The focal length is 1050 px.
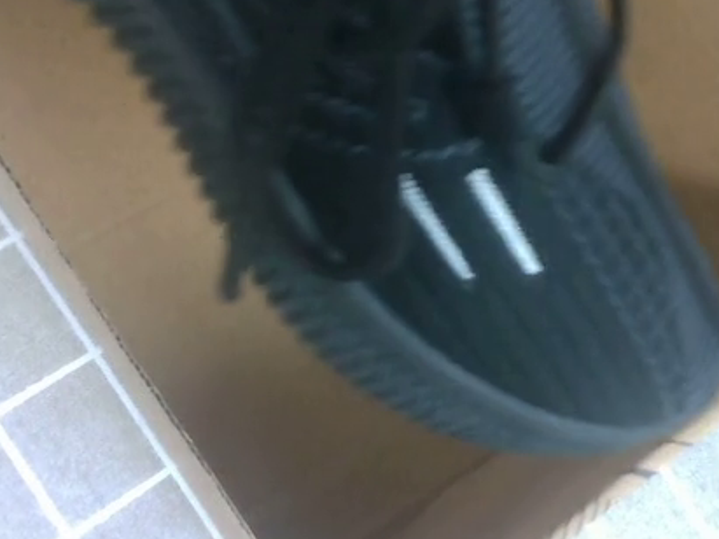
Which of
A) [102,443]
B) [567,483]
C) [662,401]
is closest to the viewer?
[662,401]

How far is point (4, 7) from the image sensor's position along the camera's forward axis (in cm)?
38.3

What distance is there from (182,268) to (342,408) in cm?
7.6

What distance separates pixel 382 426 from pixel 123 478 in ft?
0.30

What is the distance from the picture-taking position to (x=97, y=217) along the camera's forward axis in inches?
14.82

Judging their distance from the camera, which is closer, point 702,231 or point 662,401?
point 662,401

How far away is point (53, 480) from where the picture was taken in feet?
1.18

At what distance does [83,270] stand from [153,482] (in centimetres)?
7.7

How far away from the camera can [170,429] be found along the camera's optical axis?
368 mm

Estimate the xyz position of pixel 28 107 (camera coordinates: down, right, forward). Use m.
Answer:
(-0.057, -0.115, 0.379)

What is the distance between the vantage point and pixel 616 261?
0.21m

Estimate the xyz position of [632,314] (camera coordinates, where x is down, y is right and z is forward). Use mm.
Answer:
(9, 56, 214)

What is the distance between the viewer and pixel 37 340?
1.203ft

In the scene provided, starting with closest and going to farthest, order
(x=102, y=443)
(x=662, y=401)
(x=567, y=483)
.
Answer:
(x=662, y=401)
(x=567, y=483)
(x=102, y=443)

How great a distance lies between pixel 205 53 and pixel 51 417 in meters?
0.22

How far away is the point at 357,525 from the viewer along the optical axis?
0.38 meters

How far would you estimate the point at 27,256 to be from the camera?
37.1 cm

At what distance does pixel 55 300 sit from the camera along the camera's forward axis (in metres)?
0.37

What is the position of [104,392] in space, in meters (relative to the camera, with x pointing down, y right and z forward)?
(0.043, -0.088, 0.368)

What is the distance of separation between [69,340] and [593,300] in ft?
0.71

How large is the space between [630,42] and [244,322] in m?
0.17

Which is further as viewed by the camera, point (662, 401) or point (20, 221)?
point (20, 221)

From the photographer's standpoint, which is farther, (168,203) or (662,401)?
(168,203)
